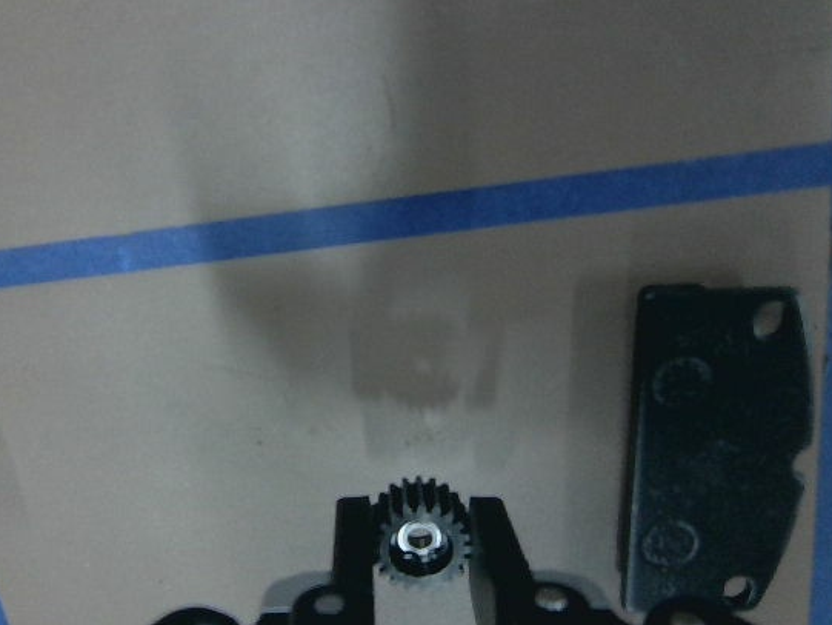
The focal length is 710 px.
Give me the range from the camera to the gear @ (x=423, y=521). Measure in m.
Roughly 0.146 metres
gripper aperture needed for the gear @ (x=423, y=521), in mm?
Roughly 18 millimetres
